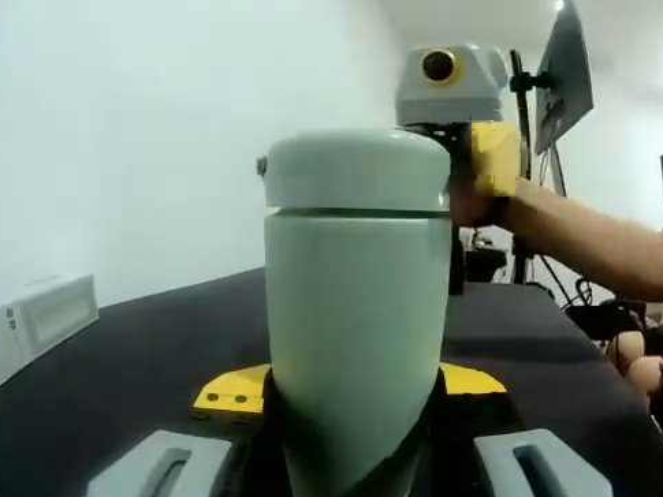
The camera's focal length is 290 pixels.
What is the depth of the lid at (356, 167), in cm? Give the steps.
Real size ≈ 1.9 cm
Edge pixels: (355, 208), (357, 130)
Size in the image = √((357 − 355)² + (208 − 130)²) = 78 px
Distance = focal length × real size / size in the image = 290 × 1.9 / 78 = 7.1 cm
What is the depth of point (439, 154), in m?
0.07
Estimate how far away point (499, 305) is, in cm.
42.8
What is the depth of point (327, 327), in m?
0.07
